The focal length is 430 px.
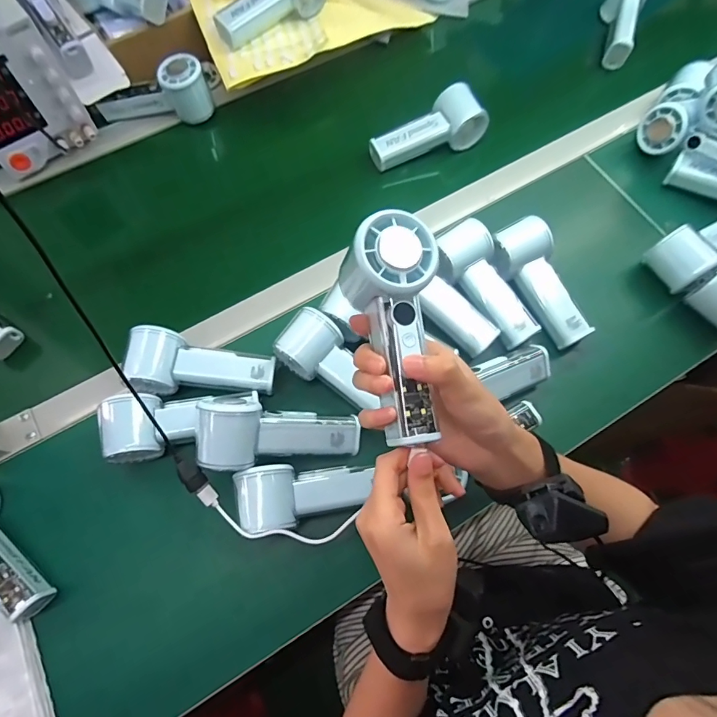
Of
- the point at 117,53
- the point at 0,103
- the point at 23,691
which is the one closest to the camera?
the point at 23,691

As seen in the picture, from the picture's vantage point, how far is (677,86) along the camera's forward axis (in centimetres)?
61.5

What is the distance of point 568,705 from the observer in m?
0.238

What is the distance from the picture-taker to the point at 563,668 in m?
0.265

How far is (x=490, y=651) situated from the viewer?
0.371m

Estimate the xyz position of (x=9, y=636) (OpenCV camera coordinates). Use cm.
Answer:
(-31.5, 25.2, 36.2)

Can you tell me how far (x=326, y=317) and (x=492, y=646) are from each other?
34.7 centimetres

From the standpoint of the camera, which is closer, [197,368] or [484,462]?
[484,462]

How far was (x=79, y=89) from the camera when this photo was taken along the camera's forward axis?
58.2 cm

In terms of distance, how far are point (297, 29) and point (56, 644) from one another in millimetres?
780

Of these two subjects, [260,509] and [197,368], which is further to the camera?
[197,368]

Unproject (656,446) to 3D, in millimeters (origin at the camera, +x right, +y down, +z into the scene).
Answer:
(760, 231, 1109)

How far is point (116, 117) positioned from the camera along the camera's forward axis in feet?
2.013

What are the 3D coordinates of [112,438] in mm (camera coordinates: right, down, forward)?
(-234, 78, 396)

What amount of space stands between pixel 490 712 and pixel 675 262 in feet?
1.670

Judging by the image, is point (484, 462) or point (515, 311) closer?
point (484, 462)

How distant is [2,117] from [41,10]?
0.497 ft

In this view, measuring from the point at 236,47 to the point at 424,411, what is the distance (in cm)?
58.1

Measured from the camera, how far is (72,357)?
2.791 ft

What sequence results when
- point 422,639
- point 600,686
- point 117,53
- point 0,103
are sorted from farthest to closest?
point 117,53
point 0,103
point 422,639
point 600,686

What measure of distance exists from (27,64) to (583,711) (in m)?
0.766

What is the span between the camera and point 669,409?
1032 mm

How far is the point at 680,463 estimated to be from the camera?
107.0 centimetres
